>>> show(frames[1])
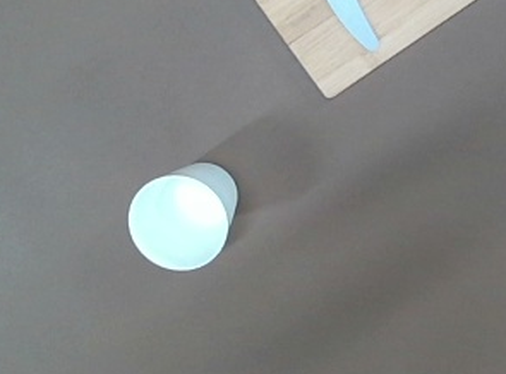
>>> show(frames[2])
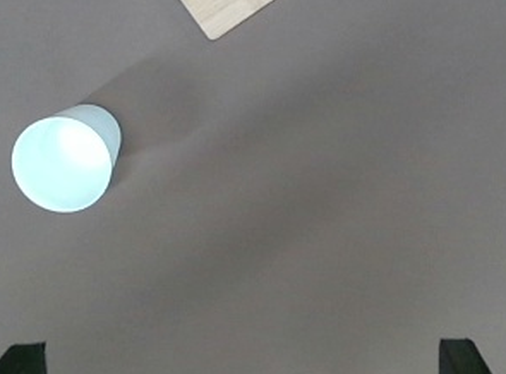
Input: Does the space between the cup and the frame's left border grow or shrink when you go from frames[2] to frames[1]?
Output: grow
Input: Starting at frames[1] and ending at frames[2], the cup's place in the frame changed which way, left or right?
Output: left
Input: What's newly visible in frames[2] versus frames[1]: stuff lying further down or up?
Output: down
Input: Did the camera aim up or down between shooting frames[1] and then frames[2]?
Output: down
